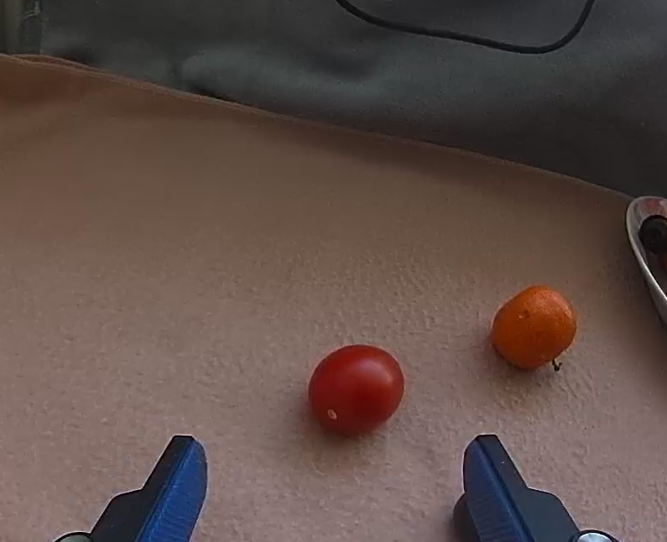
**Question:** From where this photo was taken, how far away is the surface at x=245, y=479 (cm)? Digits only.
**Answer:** 15.1

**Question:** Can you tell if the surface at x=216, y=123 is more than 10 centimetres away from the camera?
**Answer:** yes

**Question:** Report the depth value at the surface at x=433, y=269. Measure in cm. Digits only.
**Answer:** 24.5

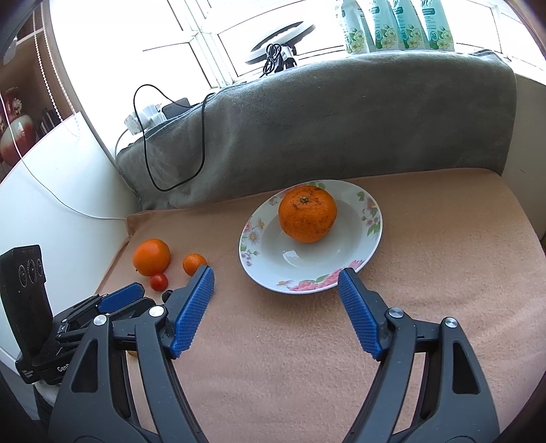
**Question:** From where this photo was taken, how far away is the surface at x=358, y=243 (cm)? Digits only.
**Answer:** 22.0

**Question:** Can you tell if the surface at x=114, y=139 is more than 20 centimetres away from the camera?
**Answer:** yes

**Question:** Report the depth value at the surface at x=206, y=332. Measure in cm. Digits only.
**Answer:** 22.3

